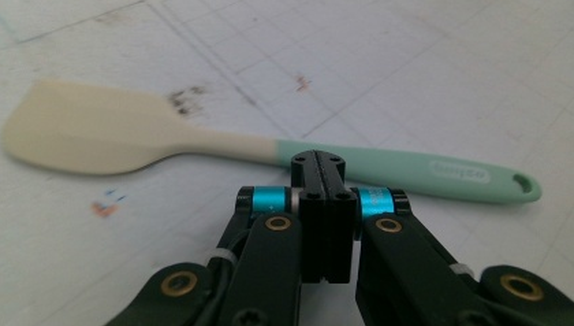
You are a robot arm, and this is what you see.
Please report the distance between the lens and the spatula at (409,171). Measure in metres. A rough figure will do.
0.11
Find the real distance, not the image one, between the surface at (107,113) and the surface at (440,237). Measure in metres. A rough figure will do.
0.14
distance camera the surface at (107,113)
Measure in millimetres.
125
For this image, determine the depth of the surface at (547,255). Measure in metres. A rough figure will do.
0.11
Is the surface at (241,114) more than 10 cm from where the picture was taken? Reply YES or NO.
YES.
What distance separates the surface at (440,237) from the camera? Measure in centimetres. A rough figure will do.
11
